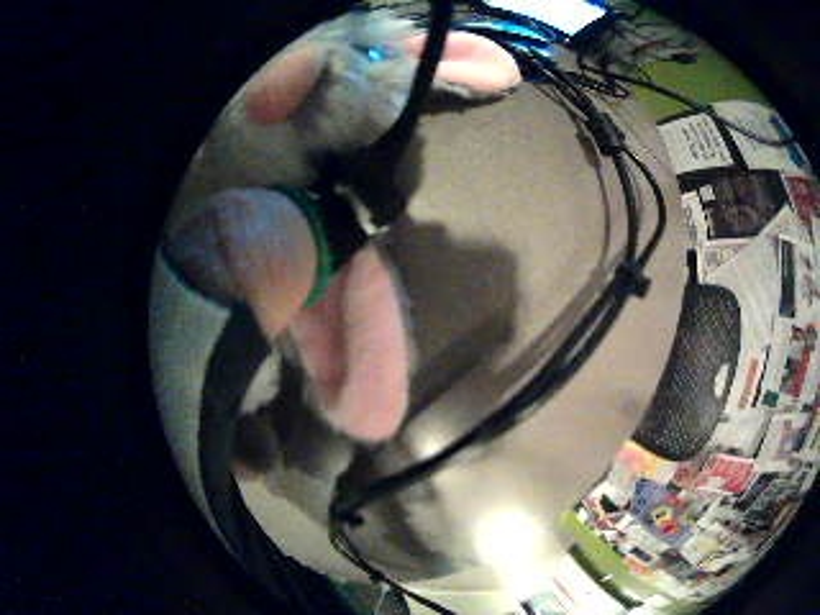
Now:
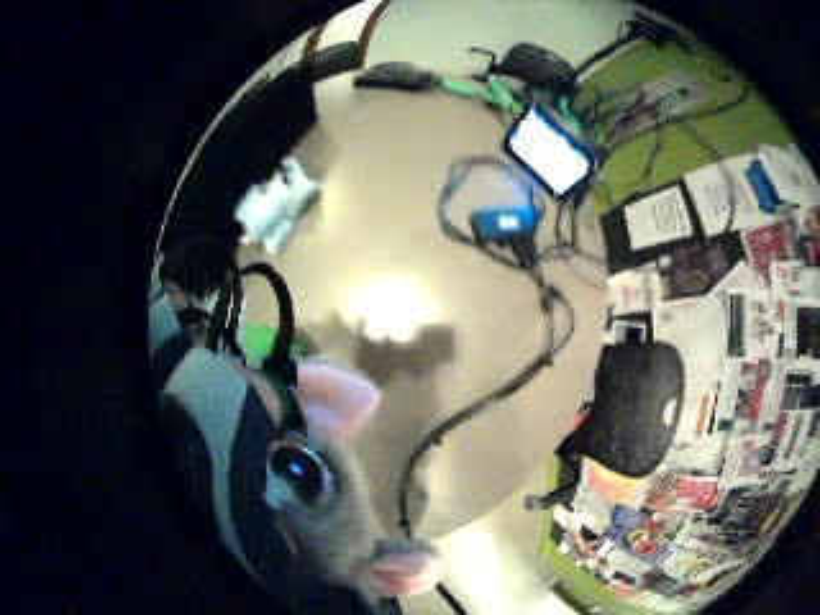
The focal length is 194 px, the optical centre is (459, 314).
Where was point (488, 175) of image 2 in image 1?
out of view
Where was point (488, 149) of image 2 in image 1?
out of view
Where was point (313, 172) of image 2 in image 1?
out of view
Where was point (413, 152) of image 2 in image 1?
out of view
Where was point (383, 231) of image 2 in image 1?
out of view
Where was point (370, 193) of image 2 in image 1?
out of view
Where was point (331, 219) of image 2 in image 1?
out of view
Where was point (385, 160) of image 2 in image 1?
out of view
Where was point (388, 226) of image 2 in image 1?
out of view
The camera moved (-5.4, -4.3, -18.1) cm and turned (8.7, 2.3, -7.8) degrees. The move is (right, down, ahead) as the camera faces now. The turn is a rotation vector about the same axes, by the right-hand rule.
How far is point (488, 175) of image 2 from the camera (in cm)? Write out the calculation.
Same point in image 1: out of view, so can't triangulate
Estimated depth ≈ 24.8 cm
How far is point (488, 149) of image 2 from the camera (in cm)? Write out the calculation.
Same point in image 1: out of view, so can't triangulate
Estimated depth ≈ 25.0 cm
